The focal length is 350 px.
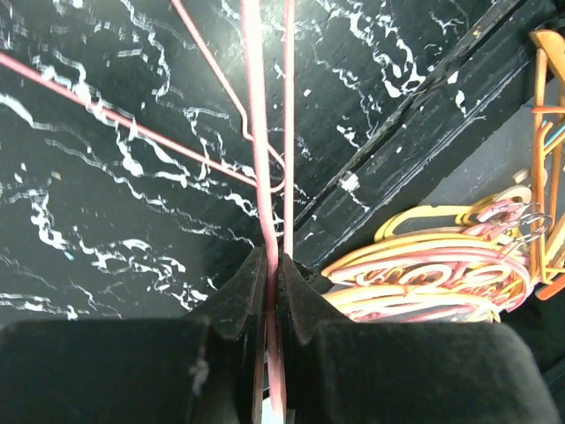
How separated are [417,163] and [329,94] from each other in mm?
163

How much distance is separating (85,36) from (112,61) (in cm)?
2.3

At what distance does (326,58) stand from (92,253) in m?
0.30

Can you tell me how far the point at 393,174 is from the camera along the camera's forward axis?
43.2cm

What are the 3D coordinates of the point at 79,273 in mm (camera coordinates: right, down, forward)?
(-205, 61, 358)

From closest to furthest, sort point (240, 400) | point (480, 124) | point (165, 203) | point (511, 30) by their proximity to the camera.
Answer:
point (240, 400) < point (165, 203) < point (511, 30) < point (480, 124)

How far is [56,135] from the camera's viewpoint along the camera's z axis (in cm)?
28.3

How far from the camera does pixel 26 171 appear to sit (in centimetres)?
29.0

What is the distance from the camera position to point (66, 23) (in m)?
0.25

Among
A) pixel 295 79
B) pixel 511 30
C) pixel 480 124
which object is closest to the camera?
pixel 295 79

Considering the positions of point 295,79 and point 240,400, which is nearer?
point 240,400

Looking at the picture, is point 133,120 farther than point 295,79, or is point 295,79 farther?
point 295,79

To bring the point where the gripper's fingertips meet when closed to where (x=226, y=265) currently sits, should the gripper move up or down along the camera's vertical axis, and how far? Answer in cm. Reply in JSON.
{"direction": "down", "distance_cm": 4.3}

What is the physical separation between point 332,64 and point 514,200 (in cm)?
36.1

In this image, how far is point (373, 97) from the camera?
0.36 m

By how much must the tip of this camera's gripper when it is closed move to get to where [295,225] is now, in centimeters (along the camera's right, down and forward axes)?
(2.5, -0.5, 27.6)

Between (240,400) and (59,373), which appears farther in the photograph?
(240,400)

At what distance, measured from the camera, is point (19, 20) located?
23.8 centimetres

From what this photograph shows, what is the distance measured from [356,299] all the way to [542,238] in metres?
0.33

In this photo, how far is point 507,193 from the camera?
0.48 metres

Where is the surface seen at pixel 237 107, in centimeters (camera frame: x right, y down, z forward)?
(-3.6, -9.9, 32.0)

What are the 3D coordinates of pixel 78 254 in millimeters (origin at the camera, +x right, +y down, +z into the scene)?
(-200, 41, 347)

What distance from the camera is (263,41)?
0.973 feet

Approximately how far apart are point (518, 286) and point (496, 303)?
0.152 feet

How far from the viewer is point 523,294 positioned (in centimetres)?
57.7

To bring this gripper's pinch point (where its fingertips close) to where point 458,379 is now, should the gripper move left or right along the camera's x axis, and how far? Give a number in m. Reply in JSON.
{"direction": "right", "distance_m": 0.018}

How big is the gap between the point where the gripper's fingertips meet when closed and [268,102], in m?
0.22
